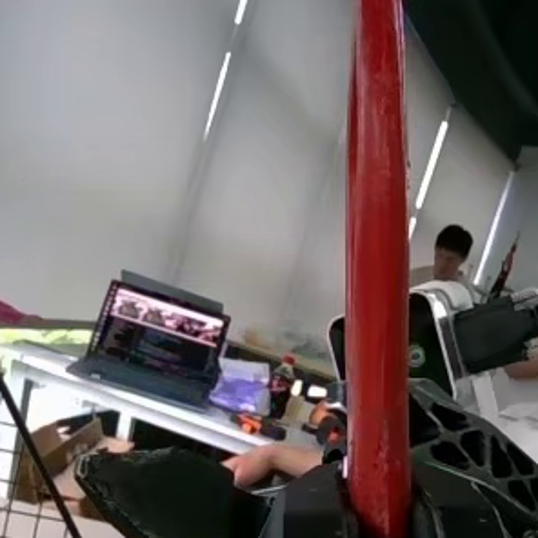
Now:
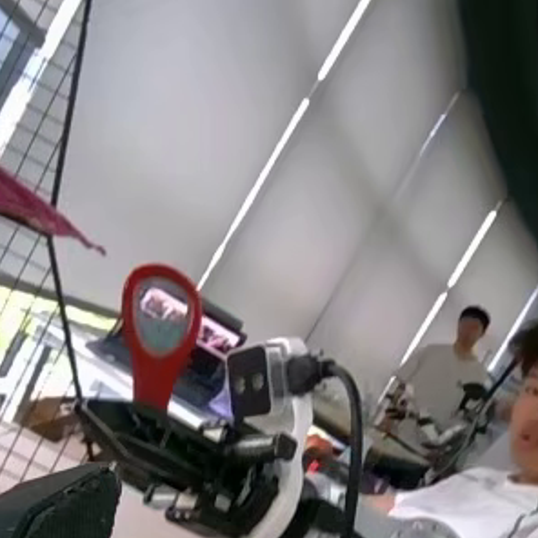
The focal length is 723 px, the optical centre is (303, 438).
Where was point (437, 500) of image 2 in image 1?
hidden
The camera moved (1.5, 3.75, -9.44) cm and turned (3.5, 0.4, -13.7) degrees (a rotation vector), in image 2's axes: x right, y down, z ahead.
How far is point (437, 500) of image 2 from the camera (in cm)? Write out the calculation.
In image 1: hidden, so can't triangulate
Depth by eye ≈ 114.0 cm
